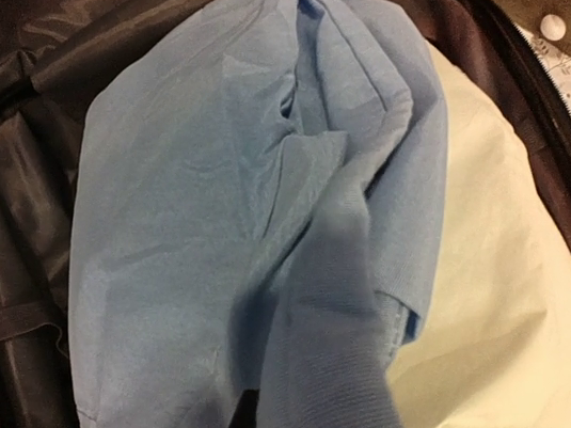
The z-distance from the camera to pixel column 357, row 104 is 5.4 inches.
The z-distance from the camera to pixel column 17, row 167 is 8.9 inches.
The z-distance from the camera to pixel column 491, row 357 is 4.8 inches.
